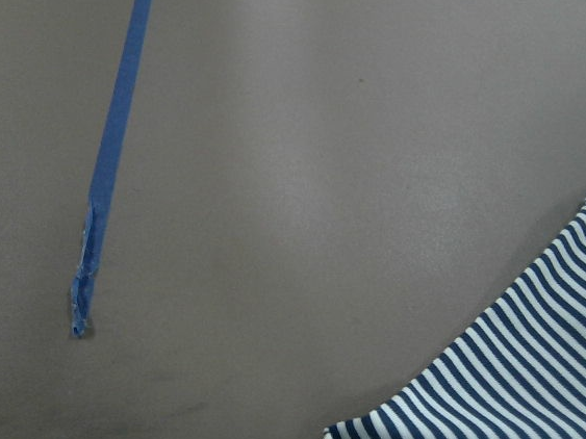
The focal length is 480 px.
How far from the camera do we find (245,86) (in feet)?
0.82

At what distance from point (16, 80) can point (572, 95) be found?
29.3cm

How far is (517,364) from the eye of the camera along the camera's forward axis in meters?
0.18

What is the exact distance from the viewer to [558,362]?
182mm

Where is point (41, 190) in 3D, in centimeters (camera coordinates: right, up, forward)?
(-10.9, 1.2, 21.0)

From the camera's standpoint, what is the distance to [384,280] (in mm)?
199

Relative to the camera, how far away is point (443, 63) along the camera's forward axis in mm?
273

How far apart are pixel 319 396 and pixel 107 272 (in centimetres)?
9.5

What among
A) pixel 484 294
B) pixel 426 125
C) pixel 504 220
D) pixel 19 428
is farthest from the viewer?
pixel 426 125

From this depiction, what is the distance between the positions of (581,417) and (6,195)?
0.24 meters

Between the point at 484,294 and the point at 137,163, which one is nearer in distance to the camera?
the point at 484,294

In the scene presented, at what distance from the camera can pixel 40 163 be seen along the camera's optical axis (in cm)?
21.7

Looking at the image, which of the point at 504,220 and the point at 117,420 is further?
the point at 504,220

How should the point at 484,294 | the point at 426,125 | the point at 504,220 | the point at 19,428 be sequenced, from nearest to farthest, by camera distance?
1. the point at 19,428
2. the point at 484,294
3. the point at 504,220
4. the point at 426,125

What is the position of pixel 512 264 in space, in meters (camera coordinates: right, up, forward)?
(0.094, -0.019, 0.207)

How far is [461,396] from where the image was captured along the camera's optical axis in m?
0.17

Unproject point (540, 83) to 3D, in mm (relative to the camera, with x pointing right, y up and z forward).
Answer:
(138, 75, 270)

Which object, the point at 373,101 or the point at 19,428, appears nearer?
the point at 19,428

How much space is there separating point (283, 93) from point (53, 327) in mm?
153

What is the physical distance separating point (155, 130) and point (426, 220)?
133 mm

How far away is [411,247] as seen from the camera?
208 mm

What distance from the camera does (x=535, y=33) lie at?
0.963 ft
